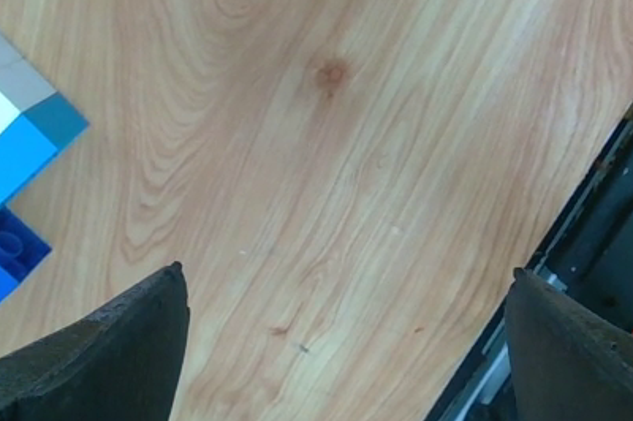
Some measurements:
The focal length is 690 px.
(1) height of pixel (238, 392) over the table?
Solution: Its height is 0.0 inches.
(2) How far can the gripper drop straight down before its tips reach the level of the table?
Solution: The tips are 5.9 inches up.
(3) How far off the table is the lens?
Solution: It's 10.9 inches up.
